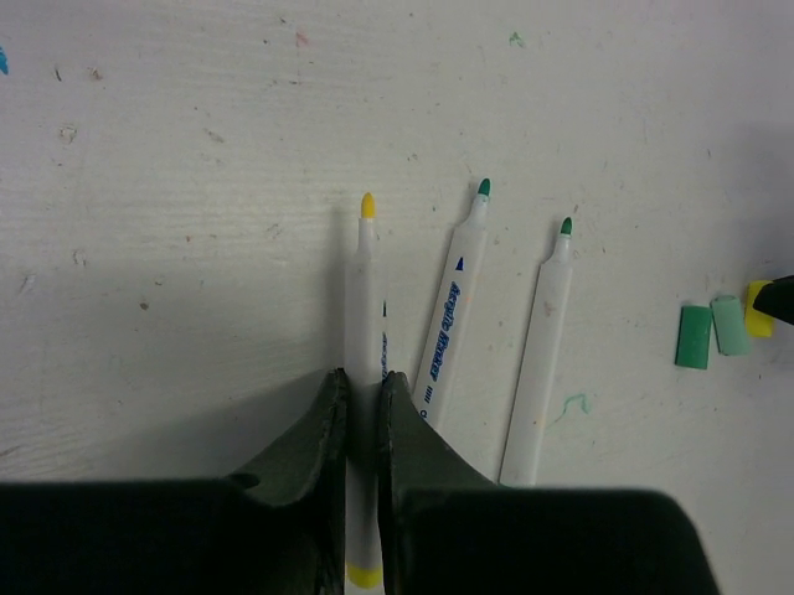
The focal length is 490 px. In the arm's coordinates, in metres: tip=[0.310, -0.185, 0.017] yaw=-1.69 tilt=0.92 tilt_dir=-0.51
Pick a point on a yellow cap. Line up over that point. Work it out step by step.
Yellow cap: at (759, 325)
Spot straight below the gripper: (365, 376)
Error right in the picture ≈ 0.229 m
Error up in the picture ≈ 0.010 m
Picture right, in the arm's axes = (cos(yaw), sin(yaw)) = (cos(-1.69), sin(-1.69)) = (-0.119, -0.993)
Picture up, in the arm's axes = (-sin(yaw), cos(yaw)) = (0.993, -0.119)
Move = error right * picture right + error up * picture up = 0.229 * (-0.119, -0.993) + 0.010 * (0.993, -0.119) = (-0.017, -0.229) m
New position = tip + move = (0.310, -0.185) + (-0.017, -0.229) = (0.293, -0.414) m
Length of the move = sqrt((-0.017)^2 + (-0.229)^2) = 0.230 m
Lined up to begin with (within 0.02 m)? 0.230 >= 0.02, so no
